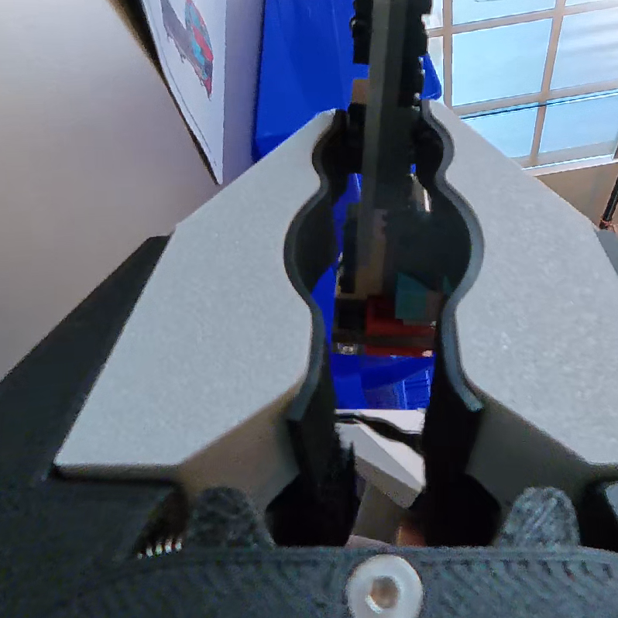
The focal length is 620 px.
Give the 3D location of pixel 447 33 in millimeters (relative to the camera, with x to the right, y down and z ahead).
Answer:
(840, -1677, 3459)

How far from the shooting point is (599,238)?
0.292 ft

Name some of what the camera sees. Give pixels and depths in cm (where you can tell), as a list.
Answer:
- lego build (390, 77): 11.6 cm
- window (532, 12)
- blue bin (297, 60): 37.0 cm

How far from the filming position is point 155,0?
191 mm

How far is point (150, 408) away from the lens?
0.249 feet

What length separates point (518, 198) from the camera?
0.318 feet

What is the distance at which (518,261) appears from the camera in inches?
3.42

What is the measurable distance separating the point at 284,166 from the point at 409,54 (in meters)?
0.034

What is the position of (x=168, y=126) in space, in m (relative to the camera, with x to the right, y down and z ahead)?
(-0.045, -0.061, 0.202)

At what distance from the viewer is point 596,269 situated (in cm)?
8.4

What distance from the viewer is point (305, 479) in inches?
3.25

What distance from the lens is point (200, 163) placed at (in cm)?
23.3
